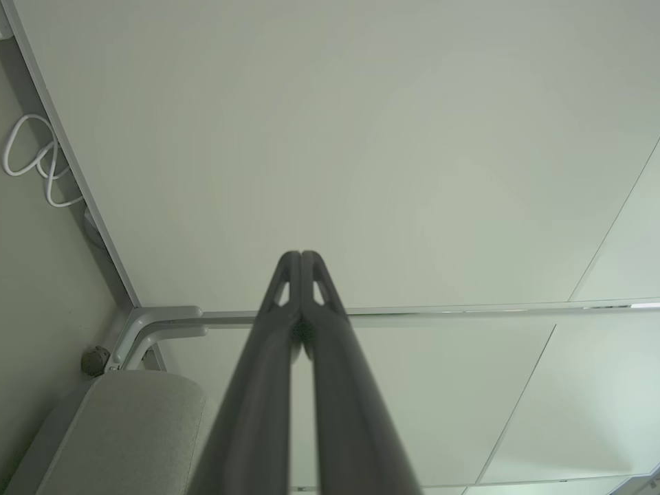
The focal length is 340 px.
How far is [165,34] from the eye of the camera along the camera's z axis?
520mm

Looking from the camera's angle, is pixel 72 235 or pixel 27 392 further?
pixel 72 235

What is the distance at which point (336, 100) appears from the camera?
60.6 cm

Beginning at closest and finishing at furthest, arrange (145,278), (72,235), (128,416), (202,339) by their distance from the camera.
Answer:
(128,416) → (72,235) → (145,278) → (202,339)

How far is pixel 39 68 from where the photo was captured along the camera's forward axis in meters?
0.531

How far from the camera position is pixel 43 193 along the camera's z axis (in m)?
0.641

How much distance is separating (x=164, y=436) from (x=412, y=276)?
63.2 centimetres

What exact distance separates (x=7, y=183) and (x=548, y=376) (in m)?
1.503

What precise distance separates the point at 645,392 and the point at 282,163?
149.3cm

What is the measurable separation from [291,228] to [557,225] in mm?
616

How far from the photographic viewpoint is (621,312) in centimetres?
94.6

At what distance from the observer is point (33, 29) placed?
496mm

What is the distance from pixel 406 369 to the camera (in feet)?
3.508

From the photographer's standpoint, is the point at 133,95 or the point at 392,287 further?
the point at 392,287

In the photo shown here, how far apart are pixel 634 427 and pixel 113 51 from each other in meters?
2.084

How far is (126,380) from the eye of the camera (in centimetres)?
63.4

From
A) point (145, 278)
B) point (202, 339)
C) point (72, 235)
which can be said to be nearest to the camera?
point (72, 235)

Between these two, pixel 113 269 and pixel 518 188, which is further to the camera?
pixel 113 269

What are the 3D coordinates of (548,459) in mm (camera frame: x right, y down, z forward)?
(958, 929, 1498)

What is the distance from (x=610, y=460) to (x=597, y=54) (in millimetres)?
1800

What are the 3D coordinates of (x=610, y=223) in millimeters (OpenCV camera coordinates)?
(657, -56, 801)

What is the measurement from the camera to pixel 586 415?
127.7cm

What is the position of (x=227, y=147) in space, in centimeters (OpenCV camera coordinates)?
(-20.2, -19.8, 64.2)
